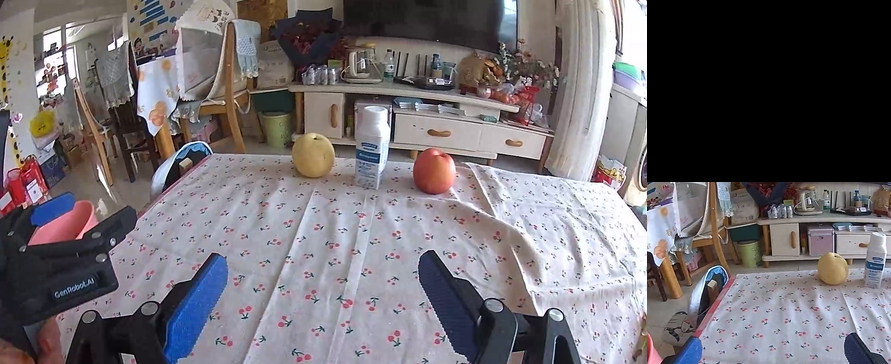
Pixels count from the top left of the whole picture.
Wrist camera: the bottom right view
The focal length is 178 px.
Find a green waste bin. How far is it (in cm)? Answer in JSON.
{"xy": [750, 253], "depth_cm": 161.2}
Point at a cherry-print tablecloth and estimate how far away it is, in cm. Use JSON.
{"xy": [790, 329], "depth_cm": 32.2}
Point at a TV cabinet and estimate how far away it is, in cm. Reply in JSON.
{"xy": [839, 237], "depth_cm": 134.9}
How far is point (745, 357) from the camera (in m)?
0.28
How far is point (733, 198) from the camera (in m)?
1.49
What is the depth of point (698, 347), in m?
0.10
